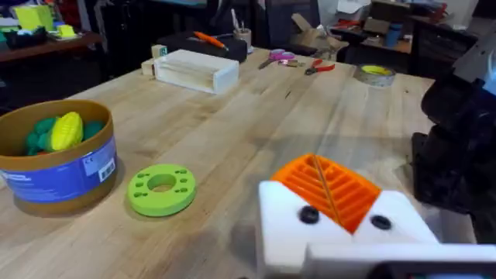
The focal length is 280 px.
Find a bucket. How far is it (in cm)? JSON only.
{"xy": [58, 155], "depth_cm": 30.1}
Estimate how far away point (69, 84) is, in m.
2.722
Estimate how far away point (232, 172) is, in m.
0.437
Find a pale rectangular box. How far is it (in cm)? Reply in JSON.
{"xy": [194, 71], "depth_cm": 68.1}
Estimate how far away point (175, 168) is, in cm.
40.7
